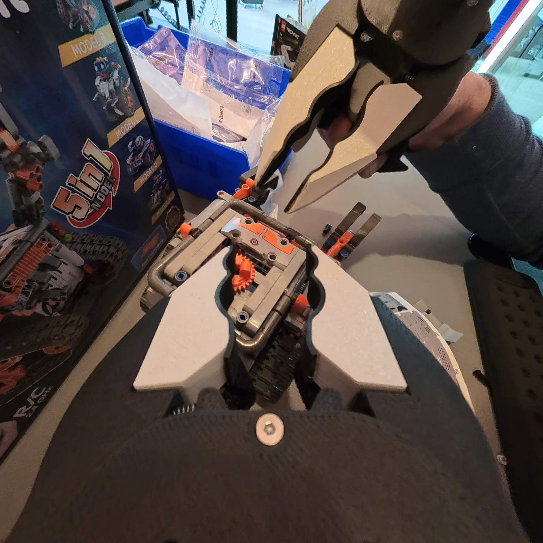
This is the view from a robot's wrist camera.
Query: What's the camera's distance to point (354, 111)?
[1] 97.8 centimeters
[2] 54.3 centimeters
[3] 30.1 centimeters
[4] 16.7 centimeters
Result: 4
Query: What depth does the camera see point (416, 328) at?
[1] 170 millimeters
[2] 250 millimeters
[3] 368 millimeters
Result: 2
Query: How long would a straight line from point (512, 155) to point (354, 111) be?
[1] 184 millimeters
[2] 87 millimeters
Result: 1
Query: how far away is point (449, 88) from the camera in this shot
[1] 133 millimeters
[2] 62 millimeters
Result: 1
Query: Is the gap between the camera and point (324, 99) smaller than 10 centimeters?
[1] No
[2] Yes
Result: 1
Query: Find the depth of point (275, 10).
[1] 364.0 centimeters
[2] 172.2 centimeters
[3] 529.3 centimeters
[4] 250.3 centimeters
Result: 1
